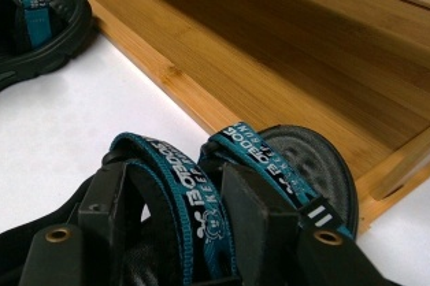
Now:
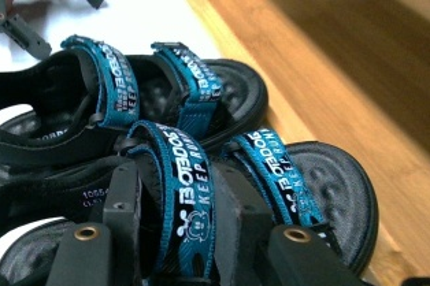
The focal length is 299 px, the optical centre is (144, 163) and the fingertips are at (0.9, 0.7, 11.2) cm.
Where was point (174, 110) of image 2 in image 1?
[22, 19]
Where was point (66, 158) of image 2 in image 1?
out of view
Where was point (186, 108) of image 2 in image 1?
[28, 15]
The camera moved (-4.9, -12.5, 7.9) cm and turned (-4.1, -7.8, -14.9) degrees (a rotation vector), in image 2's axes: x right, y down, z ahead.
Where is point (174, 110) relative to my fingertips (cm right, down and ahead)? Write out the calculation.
Match in image 1: (22, 19)
Lens distortion: small
Corrected for the turn = (22, 19) rotated by (4.1, 7.8, 14.9) degrees = (106, -24)
Disparity in y = -24 - 110 = -134 px
Pixels from centre = -24 - 163 = -187 px
Depth = (focal length * move down - pixels from centre * move ahead) / disparity = (299 * (-12.5) - (-187) * 7.9) / (-134) = (-3737.5 - (-1477.3)) / (-134) = -2260.2 / (-134) = 16.9 cm
Right of the camera = (x - centre x) * depth / focal length = (174 - 144) * 16.9 / 299 = 1.7 cm
Down from the camera = (y - centre y) * depth / focal length = (110 - 163) * 16.9 / 299 = -3.0 cm
From the fingertips = (right, down, depth) - fingertips = (1.7, -3.0, 16.9) - (0.9, 0.7, 11.2) = (0.8, -3.7, 5.7) cm
Is that point where the fingertips would close? no
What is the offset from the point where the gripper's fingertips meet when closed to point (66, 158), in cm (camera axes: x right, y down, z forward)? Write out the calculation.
Match in image 1: out of view, so can't triangulate
Depth by eye: about 15.5 cm
Right of the camera = (x - centre x) * depth / focal length = (66 - 144) * 15.5 / 299 = -4.0 cm
Down from the camera = (y - centre y) * depth / focal length = (158 - 163) * 15.5 / 299 = -0.3 cm
From the fingertips = (right, down, depth) - fingertips = (-4.0, -0.3, 15.5) - (0.9, 0.7, 11.2) = (-4.9, -1.0, 4.3) cm
Is that point where the fingertips would close? no
